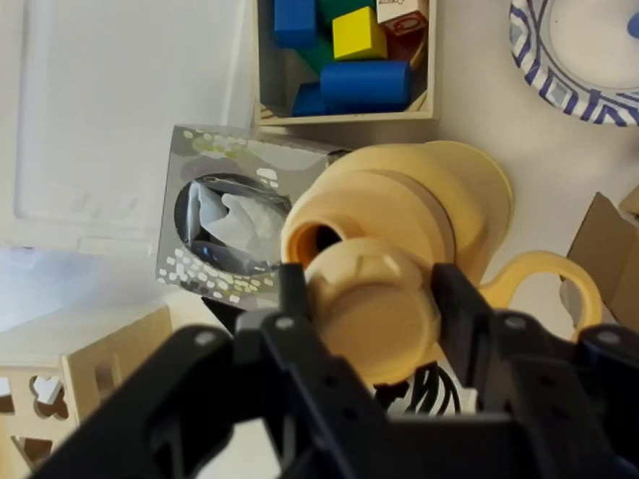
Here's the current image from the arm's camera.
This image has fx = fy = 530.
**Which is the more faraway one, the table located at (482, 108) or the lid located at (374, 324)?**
table

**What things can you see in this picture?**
There is a box of colourful blocks, a patterned plate, a grey box with an oval window, a clear plastic container, a black cable, a cardboard piece, a wooden box with cut-outs and some pale yellow plastic items.

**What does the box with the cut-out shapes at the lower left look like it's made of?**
It looks like it's made of light-coloured wood.

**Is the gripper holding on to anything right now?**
Yes, it seems to be holding a round, pale yellow lid-like piece between its black fingers.

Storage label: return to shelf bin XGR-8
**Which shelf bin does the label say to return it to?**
The label says to return it to shelf bin XGR-8.

